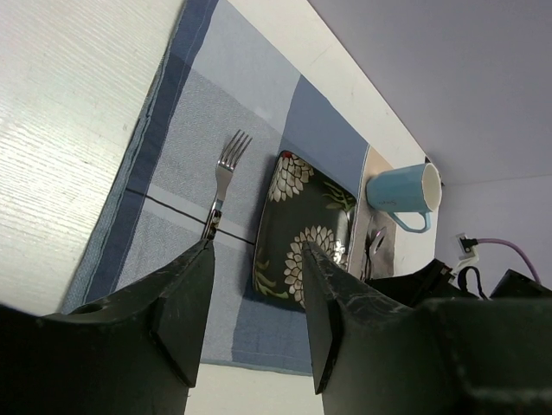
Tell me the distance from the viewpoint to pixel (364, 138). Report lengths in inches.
25 inches

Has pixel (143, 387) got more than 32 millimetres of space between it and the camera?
Yes

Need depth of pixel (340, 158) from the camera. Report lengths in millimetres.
577 millimetres

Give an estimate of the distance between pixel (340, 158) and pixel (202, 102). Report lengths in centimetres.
27 centimetres

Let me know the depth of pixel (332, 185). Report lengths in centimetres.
52 centimetres

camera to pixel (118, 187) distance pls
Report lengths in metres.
0.32 metres

